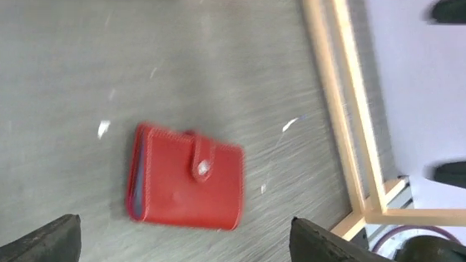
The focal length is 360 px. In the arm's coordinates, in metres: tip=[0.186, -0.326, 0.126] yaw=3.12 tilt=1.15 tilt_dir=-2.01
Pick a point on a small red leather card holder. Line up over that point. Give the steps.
Small red leather card holder: pixel (186, 174)
Going straight down, the gripper lands at: (63, 225)
Offset right in the image ≈ 0.082 m
Offset up in the image ≈ 0.039 m
Image right, in the arm's axes = (cos(yaw), sin(yaw)) = (cos(3.12), sin(3.12)) = (-1.000, 0.022)
Image up, in the arm's axes = (-sin(yaw), cos(yaw)) = (-0.022, -1.000)
Move = offset right × image right + offset up × image up = 0.082 × (-1.000, 0.022) + 0.039 × (-0.022, -1.000) = (-0.083, -0.037) m
New position = tip + move = (0.186, -0.326) + (-0.083, -0.037) = (0.103, -0.363) m
Distance to move = √((-0.083)² + (-0.037)²) = 0.091 m
Lined up to begin with (within 0.02 m)? 0.091 ≥ 0.02, so no
